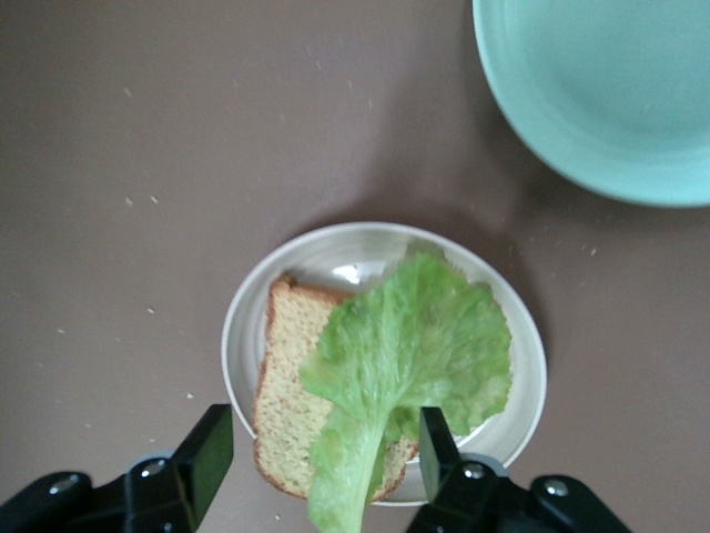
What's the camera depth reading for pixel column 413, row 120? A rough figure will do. 236 millimeters
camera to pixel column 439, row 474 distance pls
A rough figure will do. 117 millimeters
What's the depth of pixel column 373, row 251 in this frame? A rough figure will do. 253 millimeters
